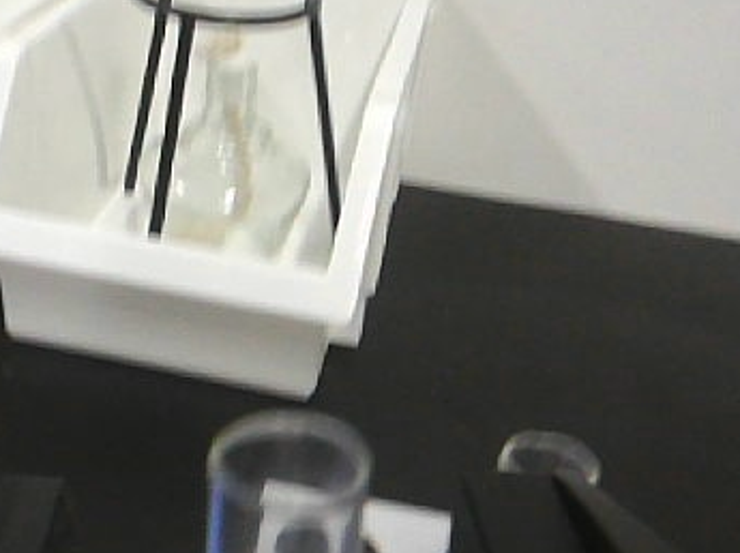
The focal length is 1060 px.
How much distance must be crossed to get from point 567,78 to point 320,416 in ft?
0.817

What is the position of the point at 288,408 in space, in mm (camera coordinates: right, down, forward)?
(-32, 52, 414)

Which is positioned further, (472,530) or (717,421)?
(717,421)

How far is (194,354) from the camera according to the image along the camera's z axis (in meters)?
0.411

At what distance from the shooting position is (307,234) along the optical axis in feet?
1.638

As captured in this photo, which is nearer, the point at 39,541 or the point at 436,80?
the point at 39,541

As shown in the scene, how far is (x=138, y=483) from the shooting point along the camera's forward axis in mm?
365

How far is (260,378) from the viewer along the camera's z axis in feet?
1.358

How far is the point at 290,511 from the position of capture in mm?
108

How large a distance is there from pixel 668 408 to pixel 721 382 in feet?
0.121

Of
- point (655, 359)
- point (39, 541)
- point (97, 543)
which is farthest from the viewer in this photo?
point (655, 359)

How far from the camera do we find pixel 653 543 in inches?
3.83

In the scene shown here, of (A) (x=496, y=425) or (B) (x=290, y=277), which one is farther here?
(A) (x=496, y=425)

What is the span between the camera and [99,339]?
41.5 centimetres

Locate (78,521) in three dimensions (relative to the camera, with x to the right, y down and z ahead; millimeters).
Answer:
(-96, 82, 346)

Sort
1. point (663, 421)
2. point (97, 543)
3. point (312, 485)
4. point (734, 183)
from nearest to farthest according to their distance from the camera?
point (312, 485) < point (97, 543) < point (663, 421) < point (734, 183)

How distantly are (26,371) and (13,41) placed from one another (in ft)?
0.419

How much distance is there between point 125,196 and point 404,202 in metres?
0.150

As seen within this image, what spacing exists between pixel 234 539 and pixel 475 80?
48.1 cm

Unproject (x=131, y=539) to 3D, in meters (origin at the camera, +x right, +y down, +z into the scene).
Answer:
(-0.078, 0.086, 0.343)

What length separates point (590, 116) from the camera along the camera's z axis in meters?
0.572

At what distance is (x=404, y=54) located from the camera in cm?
43.8

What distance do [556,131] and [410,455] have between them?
0.242m
